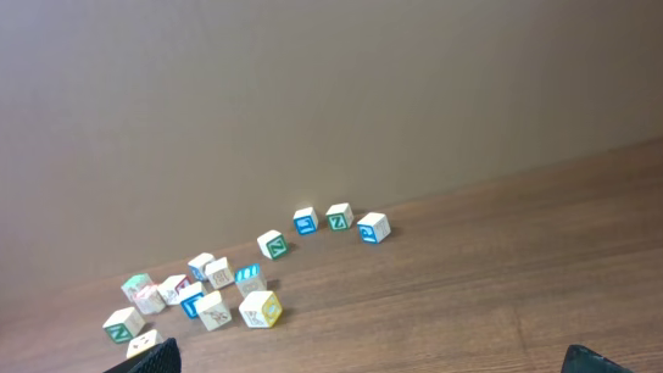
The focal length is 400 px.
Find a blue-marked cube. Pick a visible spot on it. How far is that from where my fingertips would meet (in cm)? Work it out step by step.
Where the fingertips would meet: pixel (369, 363), depth ≈ 9.5 cm
Blue-marked cube: pixel (191, 293), depth ≈ 50.2 cm
Ahead = object depth - fingertip depth = 50.2 - 9.5 = 40.7 cm
Right of the fingertips ≈ -22.7 cm
Down from the fingertips ≈ 6.1 cm
Straight-line distance = sqrt(ahead^2 + right^2 + down^2) = sqrt(40.7^2 + (-22.7)^2 + 6.1^2) = 47.0 cm
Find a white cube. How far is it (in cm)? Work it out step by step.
Pixel: (212, 310)
Opposite edges: (205, 297), (220, 325)
Size in the image = sqrt((220 - 205)^2 + (325 - 297)^2) = 32 px
Actual size ≈ 3.8 cm
Depth = focal length * actual size / size in the image = 400 * 3.8 / 32 = 47.5 cm
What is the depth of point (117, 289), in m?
0.67
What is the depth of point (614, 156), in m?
0.56
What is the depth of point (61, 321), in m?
0.62
